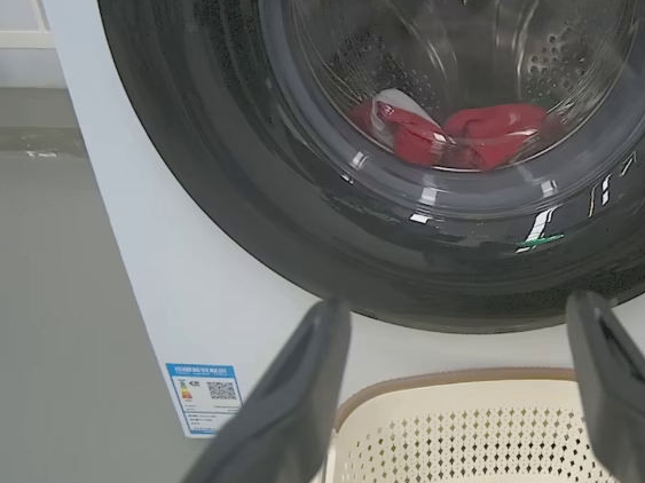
<question>Where along the depth axis is the surface at (x=598, y=13), counting from the camera (centimetres)? Reply in plain English.</question>
<answer>Somewhere near 39.4 centimeters.</answer>
<question>Estimate how far from the lens the surface at (x=97, y=345) is. Measure in centimetres. Reply in plain English.</question>
<answer>About 86.0 centimeters from the camera.</answer>
<question>Between the surface at (x=598, y=13) and the surface at (x=382, y=174), how far is it (centimetres)? Reply in plain English.</question>
<answer>About 21.5 centimeters apart.</answer>
<question>So which is further, the surface at (x=151, y=403) or the surface at (x=44, y=124)? Reply in plain English.</question>
<answer>That's the surface at (x=44, y=124).</answer>
<question>Range to the surface at (x=382, y=174) (centimetres)? Reply in plain English.</question>
<answer>Depth: 47.5 centimeters.</answer>
<question>Find the depth of the surface at (x=5, y=310). Measure in centimetres. Reply in plain English.</question>
<answer>Depth: 95.1 centimeters.</answer>
<question>Tell me how far into the scene the surface at (x=461, y=347) sits, measured from the camera. Measure in centimetres. Reply in plain English.</question>
<answer>Somewhere near 53.0 centimeters.</answer>
